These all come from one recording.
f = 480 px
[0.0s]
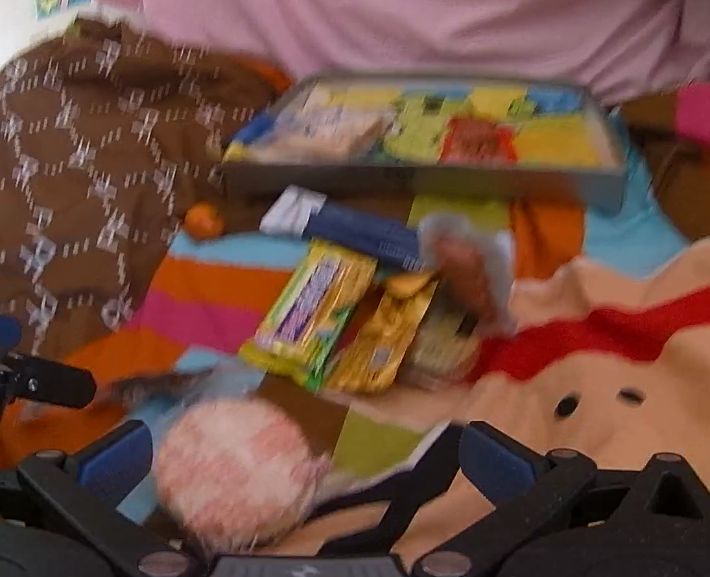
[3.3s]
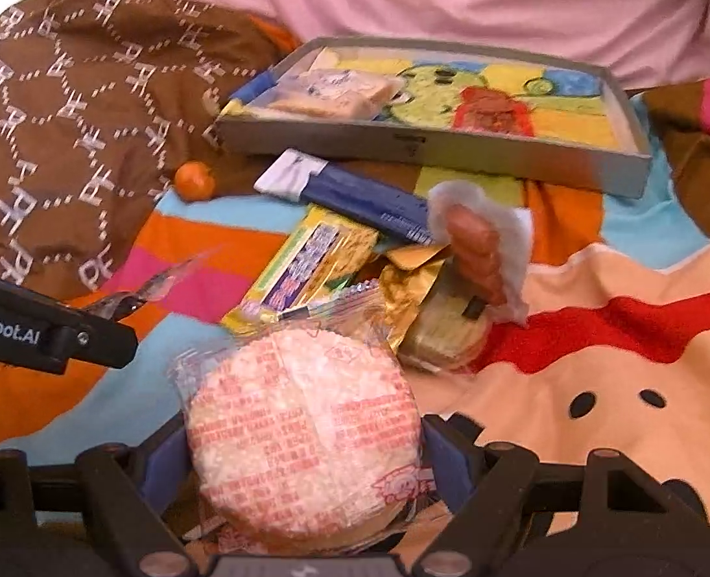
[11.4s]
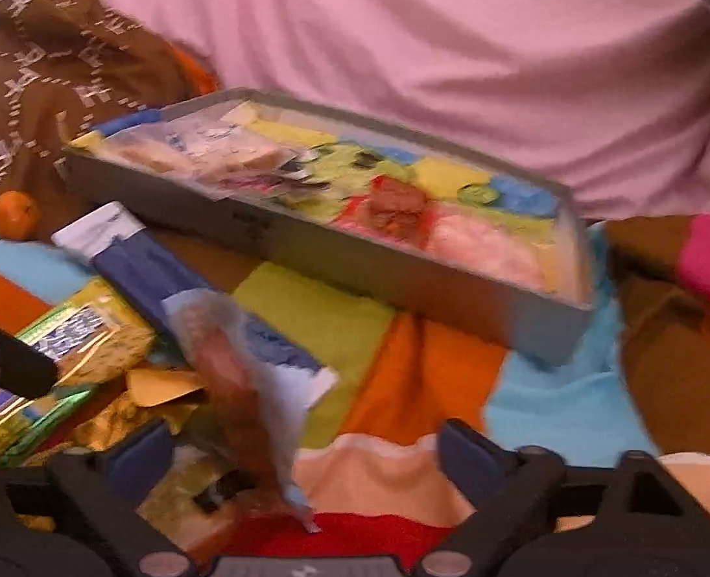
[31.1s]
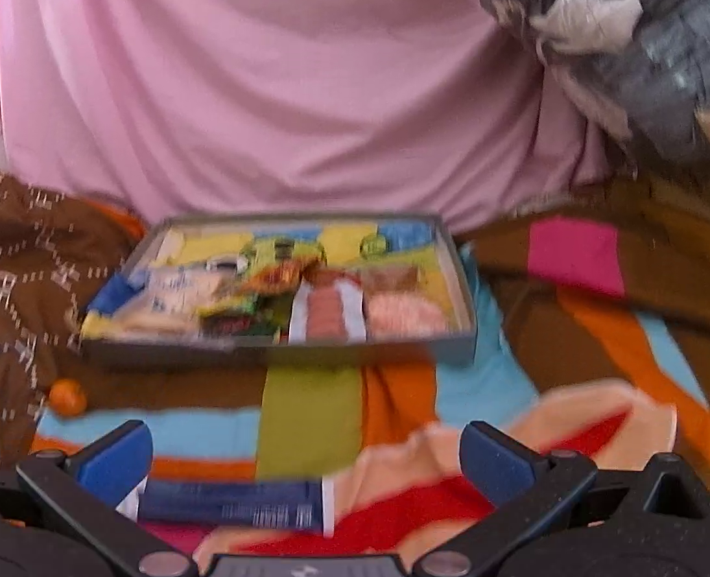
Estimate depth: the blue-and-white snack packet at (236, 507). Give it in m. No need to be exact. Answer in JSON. {"estimate_m": 0.30}
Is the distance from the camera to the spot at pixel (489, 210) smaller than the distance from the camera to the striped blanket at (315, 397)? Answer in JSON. {"estimate": false}
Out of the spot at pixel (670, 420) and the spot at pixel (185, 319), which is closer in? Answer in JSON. {"estimate": "spot at pixel (670, 420)"}
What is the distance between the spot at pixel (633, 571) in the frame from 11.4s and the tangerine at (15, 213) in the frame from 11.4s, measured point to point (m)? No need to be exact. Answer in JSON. {"estimate_m": 0.34}
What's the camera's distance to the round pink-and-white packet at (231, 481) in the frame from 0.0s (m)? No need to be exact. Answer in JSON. {"estimate_m": 0.19}
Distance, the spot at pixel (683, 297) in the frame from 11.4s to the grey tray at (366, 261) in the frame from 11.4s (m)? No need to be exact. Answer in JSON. {"estimate_m": 0.19}
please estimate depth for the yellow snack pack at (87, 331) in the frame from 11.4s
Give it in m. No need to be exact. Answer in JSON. {"estimate_m": 0.19}
